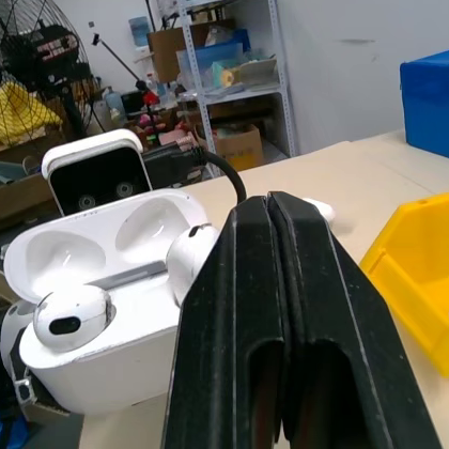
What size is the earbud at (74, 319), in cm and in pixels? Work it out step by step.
Real size ≈ 1.5 cm
Endpoints: (64, 289), (83, 344)
Size in the image = √((83 - 64)² + (344 - 289)²) = 58 px
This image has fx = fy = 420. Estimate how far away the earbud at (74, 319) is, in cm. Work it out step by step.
Distance from the camera = focal length × real size / size in the image = 420 × 1.5 / 58 = 10.9 cm
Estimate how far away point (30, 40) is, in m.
1.183
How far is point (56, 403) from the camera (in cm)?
11.3
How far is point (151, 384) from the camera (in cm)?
11.8
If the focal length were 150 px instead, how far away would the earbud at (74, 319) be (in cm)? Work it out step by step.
Distance from the camera = focal length × real size / size in the image = 150 × 1.5 / 58 = 3.9 cm
